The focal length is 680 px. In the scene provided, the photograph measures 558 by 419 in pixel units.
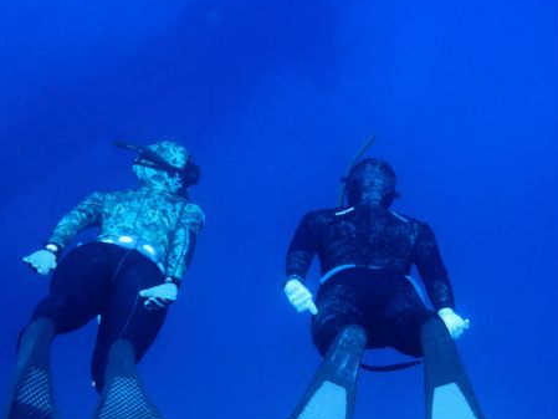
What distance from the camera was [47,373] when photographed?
3.15m

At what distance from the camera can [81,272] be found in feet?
12.2

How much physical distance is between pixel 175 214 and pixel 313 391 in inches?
66.7

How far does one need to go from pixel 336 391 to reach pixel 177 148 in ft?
7.07

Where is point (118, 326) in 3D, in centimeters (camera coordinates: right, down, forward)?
(-87, 63, 360)

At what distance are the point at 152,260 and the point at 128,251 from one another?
0.15 metres

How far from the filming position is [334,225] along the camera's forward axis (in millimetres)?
4137

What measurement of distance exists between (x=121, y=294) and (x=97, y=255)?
0.31 meters

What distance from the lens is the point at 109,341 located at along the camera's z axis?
3.61 metres

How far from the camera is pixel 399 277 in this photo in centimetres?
390

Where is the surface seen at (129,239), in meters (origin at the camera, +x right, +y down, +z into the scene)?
(-0.89, 0.18, 4.05)

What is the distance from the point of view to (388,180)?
4380 mm

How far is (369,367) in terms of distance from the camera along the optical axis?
3.69 metres

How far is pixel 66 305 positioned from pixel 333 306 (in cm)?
141

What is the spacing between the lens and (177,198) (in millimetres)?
4448

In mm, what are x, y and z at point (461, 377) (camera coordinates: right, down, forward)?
(876, 804, 3188)

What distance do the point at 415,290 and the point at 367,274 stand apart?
0.98 feet

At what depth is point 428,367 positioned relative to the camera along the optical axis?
3297mm
